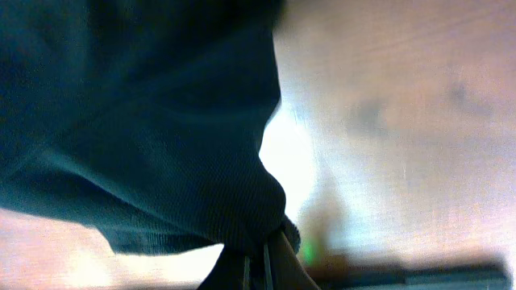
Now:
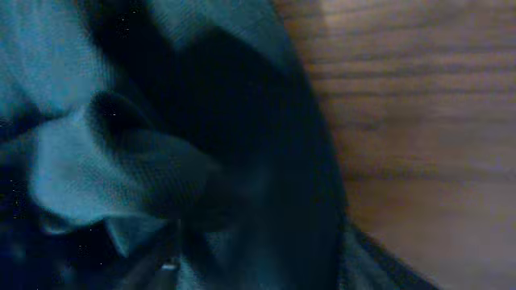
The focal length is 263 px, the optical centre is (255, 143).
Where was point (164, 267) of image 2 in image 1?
on the gripper
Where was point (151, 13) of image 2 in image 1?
out of view
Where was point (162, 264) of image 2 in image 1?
on the gripper
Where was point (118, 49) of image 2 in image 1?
out of view
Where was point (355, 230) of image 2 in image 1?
on the gripper
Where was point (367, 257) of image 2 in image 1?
on the gripper
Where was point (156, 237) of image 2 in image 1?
on the gripper
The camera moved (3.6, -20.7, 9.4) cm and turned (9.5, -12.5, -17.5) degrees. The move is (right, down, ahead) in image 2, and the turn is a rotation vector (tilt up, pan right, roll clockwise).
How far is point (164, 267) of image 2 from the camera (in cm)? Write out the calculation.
Match in image 1: it moves with the camera, so can't triangulate
Depth ≈ 7.8 cm
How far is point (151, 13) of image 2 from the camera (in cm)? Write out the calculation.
Match in image 1: out of view, so can't triangulate
Depth ≈ 9.0 cm
